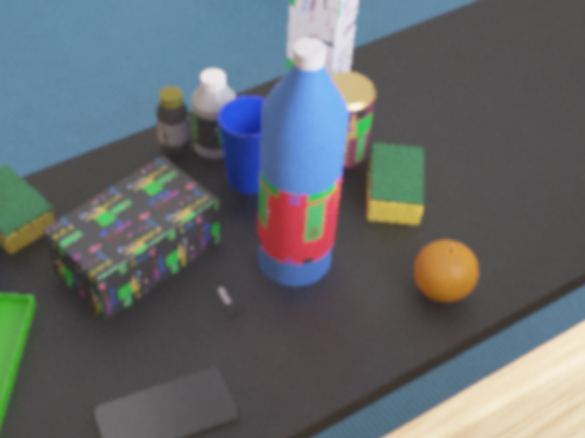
[INFO] the sponge at pixel [397, 183] distance to camera: 109.1 cm.
[INFO] the bottle at pixel [210, 113] ↔ the sponge at pixel [397, 183] distance: 25.2 cm.
[INFO] Euclidean distance the box at pixel [133, 236] to pixel [185, 67]: 156.8 cm.
[INFO] far object pixel [272, 45] vs the box at pixel [133, 236]: Pixel [272, 45].
[INFO] depth at pixel [284, 199]: 92.3 cm.
[INFO] pixel [49, 89] vs pixel [23, 224] farther: Pixel [49, 89].
[INFO] the bottle at pixel [210, 113] depth value: 110.8 cm.
